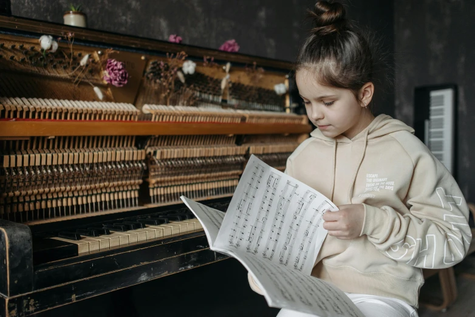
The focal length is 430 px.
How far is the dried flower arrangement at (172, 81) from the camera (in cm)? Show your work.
Opposite edges: (167, 52), (167, 105)
Physical size ≈ 28.5 cm
Size in pixels = 105 - 52 = 53 px
Depth = focal length × physical size / size in pixels = 430 × 28.5 / 53 = 231.2 cm
